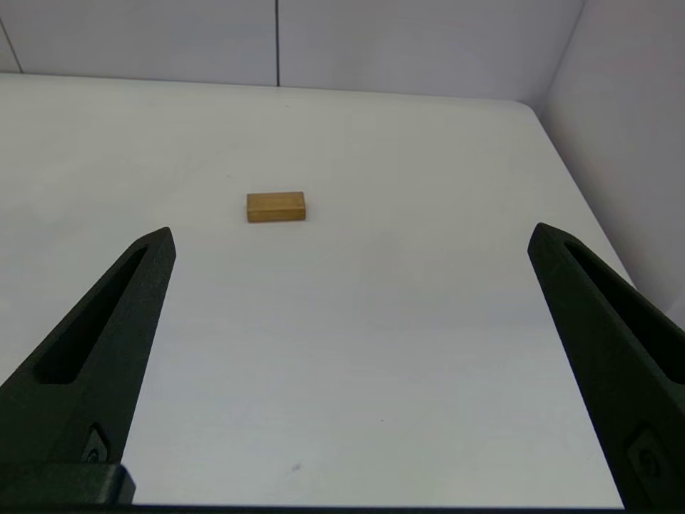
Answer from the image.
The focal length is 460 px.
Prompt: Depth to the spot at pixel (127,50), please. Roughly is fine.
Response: That's 63 cm.

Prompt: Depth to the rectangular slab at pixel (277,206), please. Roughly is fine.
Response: That's 45 cm.

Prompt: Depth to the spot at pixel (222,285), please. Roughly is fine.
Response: That's 39 cm.

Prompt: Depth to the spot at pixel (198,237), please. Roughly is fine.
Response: That's 43 cm.

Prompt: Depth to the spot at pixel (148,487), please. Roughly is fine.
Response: That's 27 cm.

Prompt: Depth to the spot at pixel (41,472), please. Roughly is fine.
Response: That's 6 cm.

